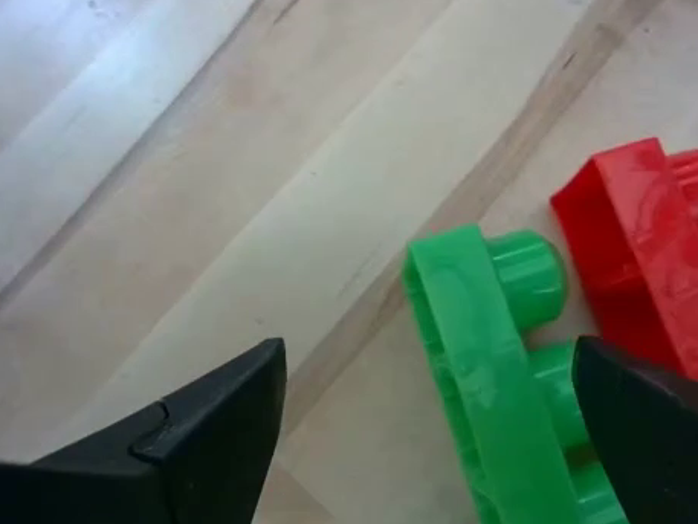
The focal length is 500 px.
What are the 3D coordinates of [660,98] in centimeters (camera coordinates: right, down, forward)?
(10.1, -5.3, 15.2)

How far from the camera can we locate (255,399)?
8.8 cm

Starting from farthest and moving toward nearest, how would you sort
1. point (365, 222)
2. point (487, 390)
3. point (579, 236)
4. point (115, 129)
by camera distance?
point (115, 129)
point (365, 222)
point (579, 236)
point (487, 390)

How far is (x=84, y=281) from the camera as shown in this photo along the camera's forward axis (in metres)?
0.17

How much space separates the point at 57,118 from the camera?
185mm

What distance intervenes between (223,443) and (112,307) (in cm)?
10.8

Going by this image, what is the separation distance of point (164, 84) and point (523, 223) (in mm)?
133

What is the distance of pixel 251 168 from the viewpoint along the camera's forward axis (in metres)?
0.17

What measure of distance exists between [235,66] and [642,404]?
162mm

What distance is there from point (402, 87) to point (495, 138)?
0.04 meters

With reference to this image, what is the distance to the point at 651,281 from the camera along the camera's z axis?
111 millimetres

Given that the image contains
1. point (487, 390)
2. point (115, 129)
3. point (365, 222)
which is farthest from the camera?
point (115, 129)

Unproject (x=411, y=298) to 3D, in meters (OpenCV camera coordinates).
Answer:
(0.018, 0.011, 0.141)

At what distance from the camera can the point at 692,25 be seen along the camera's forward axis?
15.5 centimetres

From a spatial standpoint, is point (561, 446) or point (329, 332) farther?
point (329, 332)

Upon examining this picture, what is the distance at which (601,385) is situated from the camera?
8.9 cm

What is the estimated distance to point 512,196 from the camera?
0.15 metres

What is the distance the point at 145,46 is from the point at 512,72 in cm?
13.0

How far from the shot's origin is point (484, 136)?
0.521 ft

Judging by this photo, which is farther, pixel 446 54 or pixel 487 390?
pixel 446 54

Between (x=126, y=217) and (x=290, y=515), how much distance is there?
110 millimetres

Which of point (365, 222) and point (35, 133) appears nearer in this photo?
point (365, 222)

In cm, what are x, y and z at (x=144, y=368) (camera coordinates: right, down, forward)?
(-6.4, 3.4, 16.1)
